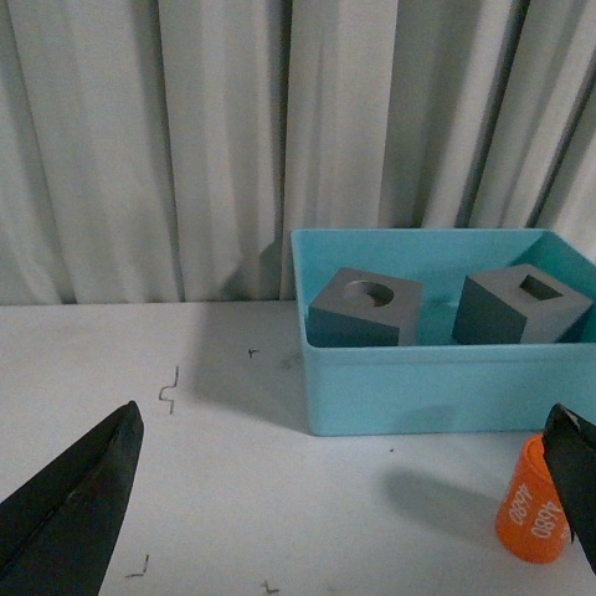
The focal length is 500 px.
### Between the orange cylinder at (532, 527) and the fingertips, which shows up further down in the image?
the orange cylinder at (532, 527)

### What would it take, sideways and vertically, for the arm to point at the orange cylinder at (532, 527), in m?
right 0.151 m; down 0.216 m

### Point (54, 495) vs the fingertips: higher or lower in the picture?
lower

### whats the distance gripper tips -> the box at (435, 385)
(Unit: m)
approximately 0.322 m

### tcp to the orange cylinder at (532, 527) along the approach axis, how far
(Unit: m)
approximately 0.128 m

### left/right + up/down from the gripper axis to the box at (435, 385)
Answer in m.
right 0.111 m; down 0.187 m

